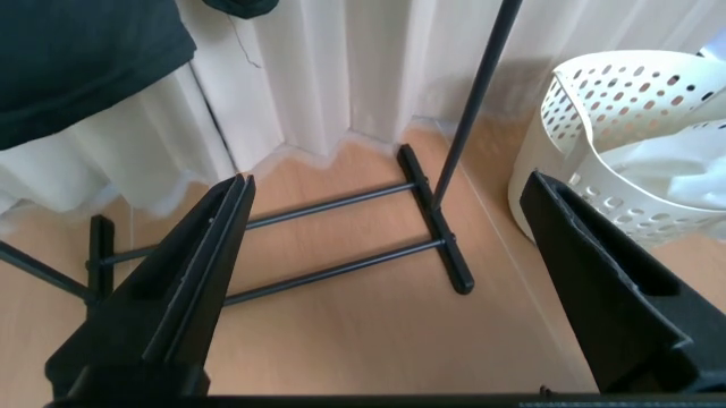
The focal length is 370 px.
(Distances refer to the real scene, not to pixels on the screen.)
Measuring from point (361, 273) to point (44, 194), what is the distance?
2.429ft

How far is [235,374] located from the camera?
742 mm

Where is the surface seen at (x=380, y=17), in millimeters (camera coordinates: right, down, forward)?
(48, -390, 757)

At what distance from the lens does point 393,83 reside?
88.4 cm

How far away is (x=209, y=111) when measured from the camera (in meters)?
0.769

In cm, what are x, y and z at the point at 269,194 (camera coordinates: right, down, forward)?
(-23.4, -3.3, 98.7)

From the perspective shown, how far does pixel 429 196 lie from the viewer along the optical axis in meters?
0.933

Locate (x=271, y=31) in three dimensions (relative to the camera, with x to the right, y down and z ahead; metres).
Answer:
(-0.162, -0.335, 0.700)

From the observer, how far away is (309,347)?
0.772m

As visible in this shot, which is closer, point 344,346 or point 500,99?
point 344,346

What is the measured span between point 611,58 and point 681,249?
19.48 inches

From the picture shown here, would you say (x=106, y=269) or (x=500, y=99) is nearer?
(x=106, y=269)

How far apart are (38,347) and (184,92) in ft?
2.062

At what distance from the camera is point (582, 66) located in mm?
786

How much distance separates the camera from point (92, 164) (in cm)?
76.1

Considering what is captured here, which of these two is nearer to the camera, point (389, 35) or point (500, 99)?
point (389, 35)

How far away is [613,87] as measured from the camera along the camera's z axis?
84.9cm

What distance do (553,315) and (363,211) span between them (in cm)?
49.6

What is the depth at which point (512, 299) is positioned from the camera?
82.8cm

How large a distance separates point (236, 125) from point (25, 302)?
2.054ft

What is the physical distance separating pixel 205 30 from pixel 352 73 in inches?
14.04
